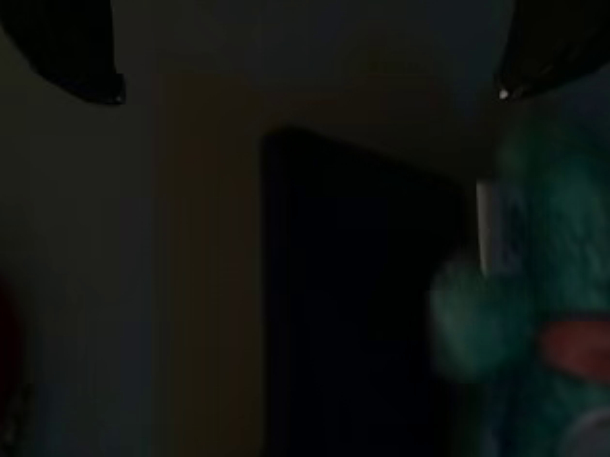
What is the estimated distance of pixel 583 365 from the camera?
6.03 inches

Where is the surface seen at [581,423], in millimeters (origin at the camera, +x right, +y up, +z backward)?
(52, -37, -153)

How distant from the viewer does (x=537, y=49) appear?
10.0 cm

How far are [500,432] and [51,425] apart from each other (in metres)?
0.09

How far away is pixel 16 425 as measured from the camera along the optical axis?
15.4cm

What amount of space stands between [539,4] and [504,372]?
7.9 cm

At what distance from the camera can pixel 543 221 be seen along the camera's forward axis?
0.16 metres

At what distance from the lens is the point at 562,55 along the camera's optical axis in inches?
3.76

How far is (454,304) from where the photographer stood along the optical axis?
5.96 inches

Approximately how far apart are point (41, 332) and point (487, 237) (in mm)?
95

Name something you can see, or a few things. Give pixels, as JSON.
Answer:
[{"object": "wallet", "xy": [353, 359]}, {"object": "teal plush toy keyring", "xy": [583, 359]}]

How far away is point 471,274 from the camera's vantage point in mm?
153

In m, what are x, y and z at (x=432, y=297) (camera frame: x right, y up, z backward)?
(0.025, -0.013, -0.156)

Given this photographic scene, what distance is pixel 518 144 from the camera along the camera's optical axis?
0.546 feet

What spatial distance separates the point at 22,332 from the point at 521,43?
0.380 feet
